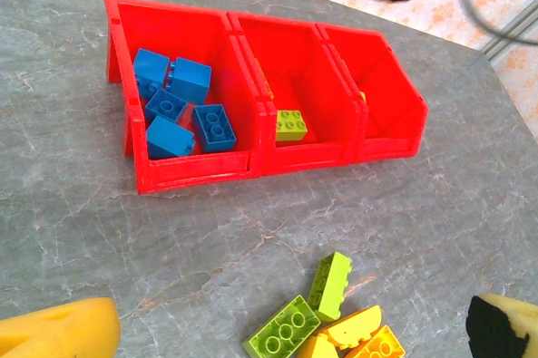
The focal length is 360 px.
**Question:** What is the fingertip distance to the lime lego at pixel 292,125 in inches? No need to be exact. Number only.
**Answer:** 14

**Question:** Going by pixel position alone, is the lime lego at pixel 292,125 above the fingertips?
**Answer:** yes

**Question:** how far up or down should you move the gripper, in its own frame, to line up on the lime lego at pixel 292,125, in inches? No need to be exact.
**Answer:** 2 down

